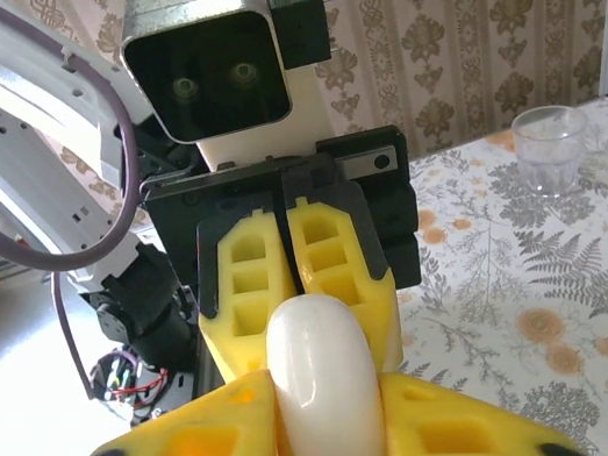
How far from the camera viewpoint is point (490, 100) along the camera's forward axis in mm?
762

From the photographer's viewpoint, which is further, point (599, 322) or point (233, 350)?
point (599, 322)

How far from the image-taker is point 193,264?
17.9 cm

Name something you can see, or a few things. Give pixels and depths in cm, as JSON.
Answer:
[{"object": "case", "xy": [323, 393], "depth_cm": 7.5}]

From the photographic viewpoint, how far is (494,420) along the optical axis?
6.9 centimetres

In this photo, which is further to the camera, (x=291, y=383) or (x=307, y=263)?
(x=307, y=263)

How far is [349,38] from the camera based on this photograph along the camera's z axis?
680 mm

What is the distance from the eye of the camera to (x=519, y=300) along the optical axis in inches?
18.06

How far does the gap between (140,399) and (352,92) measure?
0.530m

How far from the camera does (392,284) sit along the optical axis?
0.126m

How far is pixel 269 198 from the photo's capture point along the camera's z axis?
16.1 centimetres

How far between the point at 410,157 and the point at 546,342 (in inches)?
18.02

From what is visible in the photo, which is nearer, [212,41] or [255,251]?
[212,41]

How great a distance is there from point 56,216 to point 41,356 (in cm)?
32.6

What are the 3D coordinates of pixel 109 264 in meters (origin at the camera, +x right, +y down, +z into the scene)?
(-0.183, 0.035, 0.437)

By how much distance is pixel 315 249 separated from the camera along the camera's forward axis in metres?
0.136

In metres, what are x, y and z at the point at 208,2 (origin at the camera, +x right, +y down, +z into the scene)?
(-0.025, -0.059, 0.120)

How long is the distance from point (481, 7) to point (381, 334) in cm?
71.1
